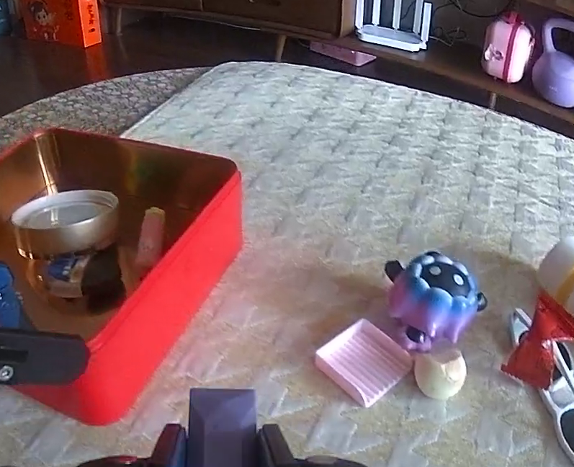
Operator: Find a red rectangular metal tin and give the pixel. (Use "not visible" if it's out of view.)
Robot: 163,310
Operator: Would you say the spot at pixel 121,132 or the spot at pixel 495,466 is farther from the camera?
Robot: spot at pixel 121,132
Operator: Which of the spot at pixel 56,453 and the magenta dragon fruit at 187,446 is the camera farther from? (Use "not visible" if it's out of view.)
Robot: not visible
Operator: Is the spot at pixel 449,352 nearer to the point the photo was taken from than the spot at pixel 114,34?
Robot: yep
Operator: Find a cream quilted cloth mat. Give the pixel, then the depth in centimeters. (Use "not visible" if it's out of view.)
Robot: 379,166, 47 centimeters
